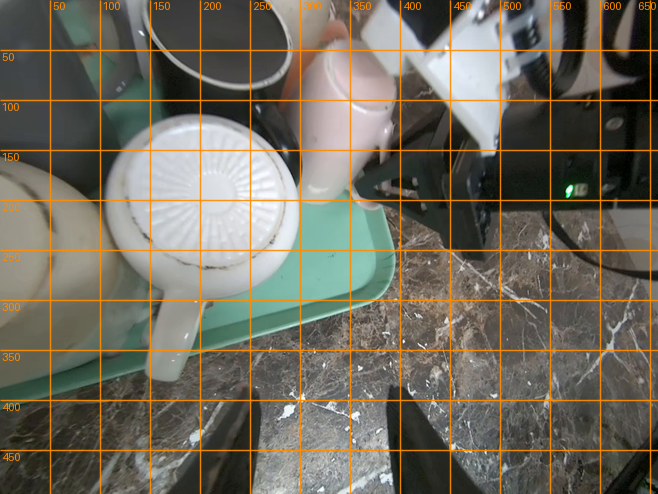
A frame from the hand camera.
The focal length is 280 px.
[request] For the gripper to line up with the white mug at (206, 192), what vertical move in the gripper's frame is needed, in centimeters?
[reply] About 4.9 cm up.
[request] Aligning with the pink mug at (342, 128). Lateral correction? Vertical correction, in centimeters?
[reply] Correction is 1.5 cm to the right and 7.2 cm up.
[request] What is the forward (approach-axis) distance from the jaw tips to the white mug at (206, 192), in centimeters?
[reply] About 7.3 cm.
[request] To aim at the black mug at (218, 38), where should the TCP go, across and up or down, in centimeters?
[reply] 5.5 cm to the left and 11.6 cm up, roughly.
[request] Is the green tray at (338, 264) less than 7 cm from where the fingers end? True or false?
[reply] False
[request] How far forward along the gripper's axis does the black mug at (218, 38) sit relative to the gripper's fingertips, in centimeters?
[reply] Looks like 12.4 cm.
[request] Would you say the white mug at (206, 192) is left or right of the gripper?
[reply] That's left.
